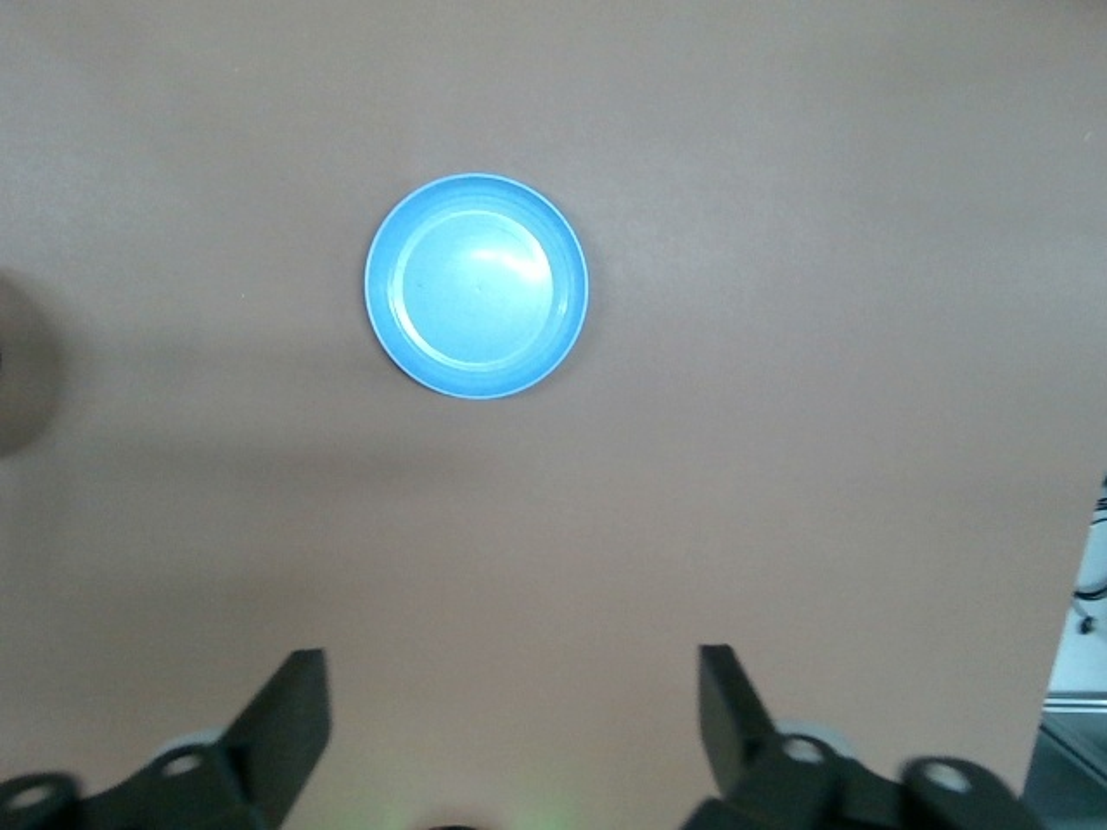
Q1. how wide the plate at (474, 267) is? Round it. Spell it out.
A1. Eight inches.

